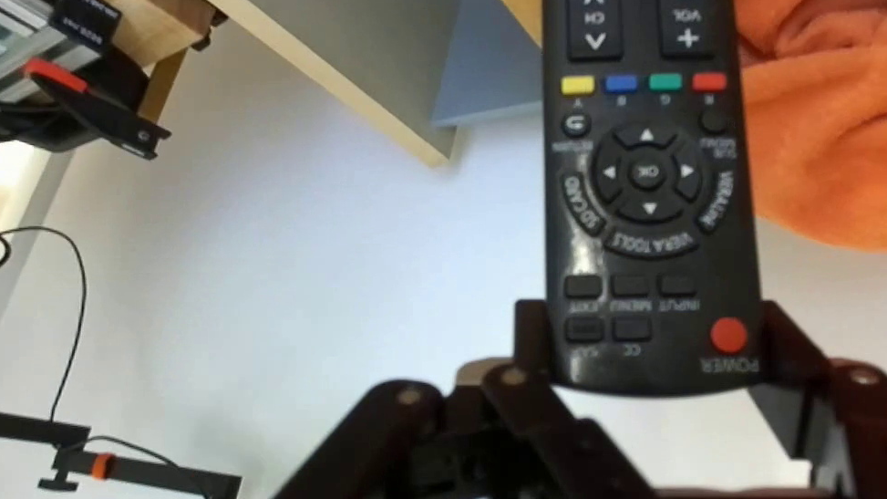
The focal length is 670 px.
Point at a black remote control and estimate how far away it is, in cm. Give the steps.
Position in the image: (654, 296)
Endpoints: (545, 168), (746, 162)
Size in the image = sqrt((746 - 545)^2 + (168 - 162)^2) = 201 px
Real size: about 4.6 cm
Depth = focal length * real size / size in the image = 670 * 4.6 / 201 = 15.3 cm
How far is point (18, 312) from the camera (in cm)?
104.4
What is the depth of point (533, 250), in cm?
62.6
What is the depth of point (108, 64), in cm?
52.8
